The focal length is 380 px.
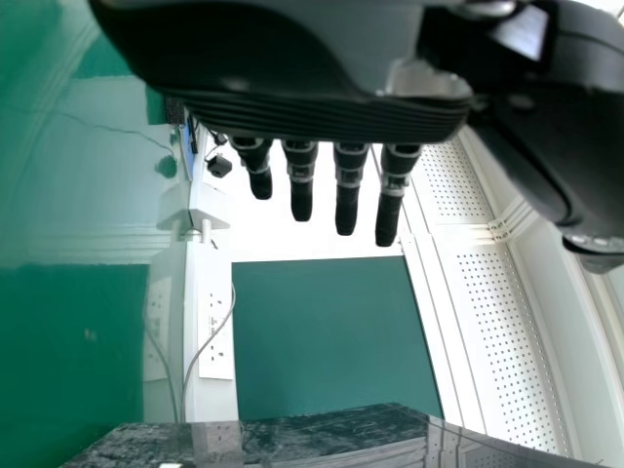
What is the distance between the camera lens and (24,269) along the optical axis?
0.190m

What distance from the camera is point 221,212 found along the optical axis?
78.4cm

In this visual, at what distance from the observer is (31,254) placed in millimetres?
200
